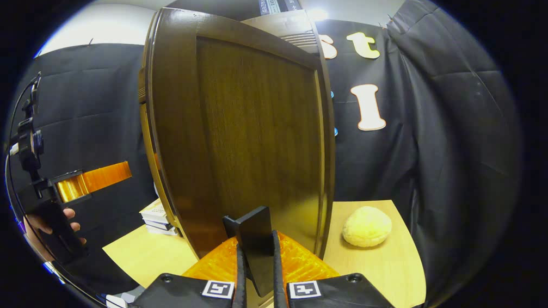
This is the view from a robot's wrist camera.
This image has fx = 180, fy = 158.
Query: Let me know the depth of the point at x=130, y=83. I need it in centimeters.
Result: 67 centimeters
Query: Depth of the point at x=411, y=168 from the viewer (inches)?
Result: 28 inches
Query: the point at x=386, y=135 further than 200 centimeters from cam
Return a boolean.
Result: False
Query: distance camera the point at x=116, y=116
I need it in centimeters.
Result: 69 centimeters
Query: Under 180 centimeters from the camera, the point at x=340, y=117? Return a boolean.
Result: True
